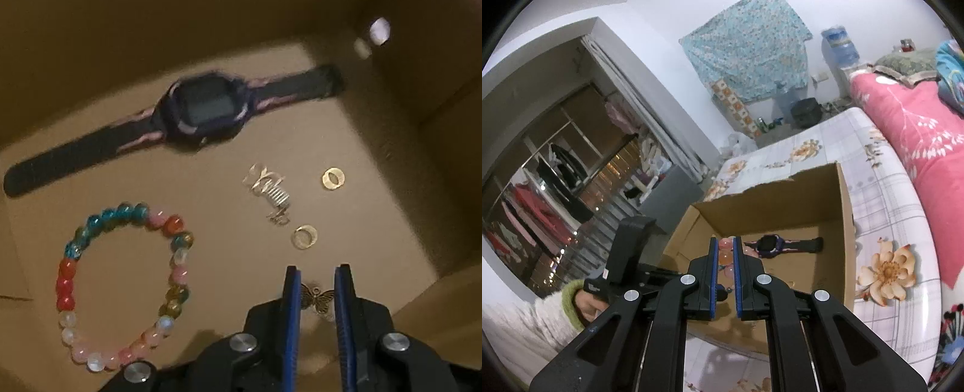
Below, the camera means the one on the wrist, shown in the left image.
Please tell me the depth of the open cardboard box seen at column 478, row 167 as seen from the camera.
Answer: Roughly 18.9 centimeters from the viewpoint.
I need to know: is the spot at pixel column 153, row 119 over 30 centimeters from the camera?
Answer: nope
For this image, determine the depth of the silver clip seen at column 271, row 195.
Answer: The silver clip seen at column 271, row 195 sits about 19.6 centimeters away.
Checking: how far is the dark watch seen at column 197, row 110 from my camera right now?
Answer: That's 19.1 centimeters.
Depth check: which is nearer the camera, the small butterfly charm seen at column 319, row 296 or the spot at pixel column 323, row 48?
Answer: That's the small butterfly charm seen at column 319, row 296.
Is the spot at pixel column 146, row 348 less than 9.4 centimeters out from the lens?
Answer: nope
